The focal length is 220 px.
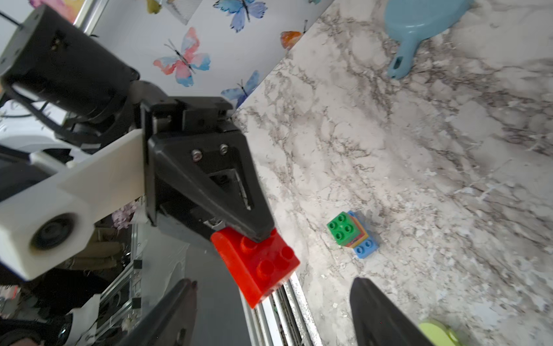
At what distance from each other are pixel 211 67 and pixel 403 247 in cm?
63.6

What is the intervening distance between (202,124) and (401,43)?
1.427ft

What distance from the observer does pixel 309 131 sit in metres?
0.496

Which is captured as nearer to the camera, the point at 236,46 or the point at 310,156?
the point at 310,156

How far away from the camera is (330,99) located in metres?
0.486

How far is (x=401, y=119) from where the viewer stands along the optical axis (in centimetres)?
38.4

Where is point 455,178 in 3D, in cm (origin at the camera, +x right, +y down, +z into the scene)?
(24.9, 0.7, 31.7)

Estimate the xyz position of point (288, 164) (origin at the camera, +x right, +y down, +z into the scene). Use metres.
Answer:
(0.027, -0.018, 0.504)

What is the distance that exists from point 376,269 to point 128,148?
0.354 meters

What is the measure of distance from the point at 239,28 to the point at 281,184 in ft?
1.410

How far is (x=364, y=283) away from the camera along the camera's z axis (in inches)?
3.42

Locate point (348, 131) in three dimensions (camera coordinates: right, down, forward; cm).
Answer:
(14.1, -7.6, 43.7)

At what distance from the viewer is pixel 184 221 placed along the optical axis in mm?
141

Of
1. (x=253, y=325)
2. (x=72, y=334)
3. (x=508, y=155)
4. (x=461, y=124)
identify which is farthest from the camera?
(x=72, y=334)

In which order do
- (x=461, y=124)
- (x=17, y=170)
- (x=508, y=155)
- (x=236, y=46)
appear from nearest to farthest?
(x=17, y=170) → (x=508, y=155) → (x=461, y=124) → (x=236, y=46)

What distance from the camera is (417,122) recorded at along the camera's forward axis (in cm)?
36.7

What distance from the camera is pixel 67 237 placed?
3.96 inches

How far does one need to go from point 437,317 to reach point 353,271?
0.358ft

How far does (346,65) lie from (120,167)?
0.485 metres

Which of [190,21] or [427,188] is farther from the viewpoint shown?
[190,21]

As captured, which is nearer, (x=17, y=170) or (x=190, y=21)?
(x=17, y=170)

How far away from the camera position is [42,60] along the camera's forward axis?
0.393 ft

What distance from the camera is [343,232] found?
30.9 centimetres
